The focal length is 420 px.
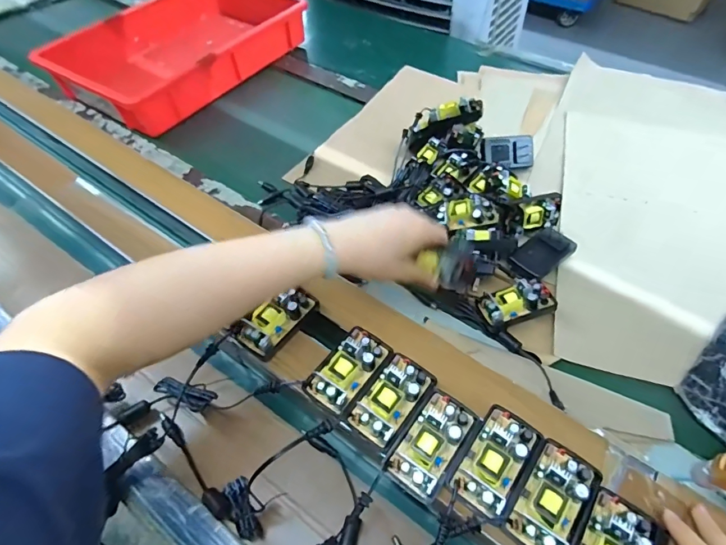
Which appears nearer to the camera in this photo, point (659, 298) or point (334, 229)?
point (334, 229)

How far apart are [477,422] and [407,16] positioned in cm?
112.4

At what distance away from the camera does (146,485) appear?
0.394 m

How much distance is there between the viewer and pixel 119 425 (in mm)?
419

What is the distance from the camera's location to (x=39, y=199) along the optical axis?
0.654 meters

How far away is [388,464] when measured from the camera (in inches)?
13.42

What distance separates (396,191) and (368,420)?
31.6 cm

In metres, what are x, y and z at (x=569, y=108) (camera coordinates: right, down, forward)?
(0.358, -0.284, 0.707)

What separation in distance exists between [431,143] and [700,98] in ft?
1.749

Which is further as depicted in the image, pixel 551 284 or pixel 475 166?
pixel 475 166

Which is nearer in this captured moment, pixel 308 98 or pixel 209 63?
pixel 209 63

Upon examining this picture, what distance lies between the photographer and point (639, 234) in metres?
0.550

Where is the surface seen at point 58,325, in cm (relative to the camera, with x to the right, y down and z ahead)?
(-20.0, 3.5, 28.9)

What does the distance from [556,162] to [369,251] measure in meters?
0.416

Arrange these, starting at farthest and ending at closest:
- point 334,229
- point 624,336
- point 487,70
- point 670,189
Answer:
point 487,70
point 670,189
point 624,336
point 334,229

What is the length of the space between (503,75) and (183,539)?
866mm

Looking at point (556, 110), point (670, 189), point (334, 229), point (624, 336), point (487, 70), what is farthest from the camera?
point (487, 70)

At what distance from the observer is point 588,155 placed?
2.084ft

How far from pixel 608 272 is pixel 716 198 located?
0.219 m

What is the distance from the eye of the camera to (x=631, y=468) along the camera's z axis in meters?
0.337

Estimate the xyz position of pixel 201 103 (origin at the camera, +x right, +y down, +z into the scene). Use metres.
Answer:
(-0.288, -0.303, 0.771)

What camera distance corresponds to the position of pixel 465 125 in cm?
63.1

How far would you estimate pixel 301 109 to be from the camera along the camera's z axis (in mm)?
816
